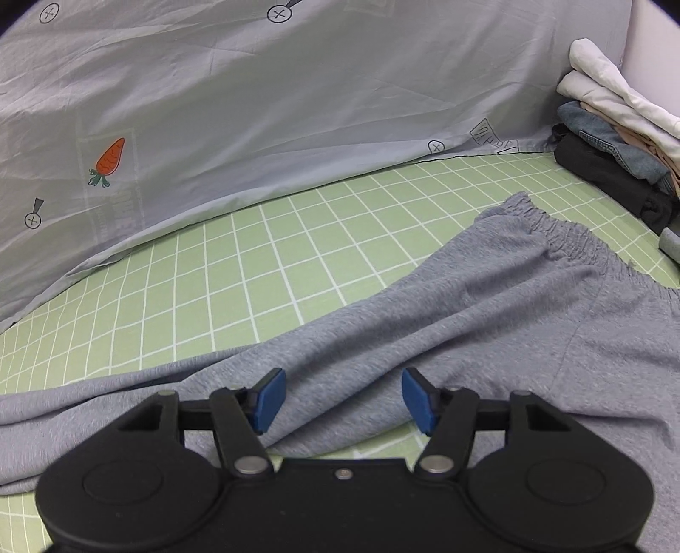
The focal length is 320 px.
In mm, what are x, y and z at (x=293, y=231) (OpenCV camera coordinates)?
(-58, -70, 339)

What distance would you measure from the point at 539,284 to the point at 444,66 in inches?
13.28

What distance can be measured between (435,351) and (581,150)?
1.473ft

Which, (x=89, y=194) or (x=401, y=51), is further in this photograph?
(x=401, y=51)

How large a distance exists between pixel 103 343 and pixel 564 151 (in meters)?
0.687

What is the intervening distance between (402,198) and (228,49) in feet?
0.909

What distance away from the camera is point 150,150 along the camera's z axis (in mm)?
303

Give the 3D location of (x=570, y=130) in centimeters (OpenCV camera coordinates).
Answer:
(37.2, -27.3, 37.7)

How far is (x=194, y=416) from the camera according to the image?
78 mm

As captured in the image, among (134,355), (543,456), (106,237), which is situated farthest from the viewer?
(106,237)

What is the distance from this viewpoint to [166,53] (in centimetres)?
23.1

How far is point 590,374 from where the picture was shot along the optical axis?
0.181 metres

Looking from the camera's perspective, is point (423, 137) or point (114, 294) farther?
point (423, 137)

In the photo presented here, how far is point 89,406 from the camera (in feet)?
0.641

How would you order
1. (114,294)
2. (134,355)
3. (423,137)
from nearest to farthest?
(134,355)
(114,294)
(423,137)

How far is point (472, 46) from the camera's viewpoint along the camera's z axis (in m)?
0.323

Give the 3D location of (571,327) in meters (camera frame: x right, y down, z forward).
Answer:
(0.179, 0.026, 0.207)

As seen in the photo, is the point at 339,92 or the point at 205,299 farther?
the point at 339,92

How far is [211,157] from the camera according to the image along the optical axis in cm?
34.8

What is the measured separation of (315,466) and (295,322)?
0.203 m

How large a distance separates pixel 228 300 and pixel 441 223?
231mm

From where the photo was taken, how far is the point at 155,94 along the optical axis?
0.256 metres

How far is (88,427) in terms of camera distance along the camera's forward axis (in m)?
0.179
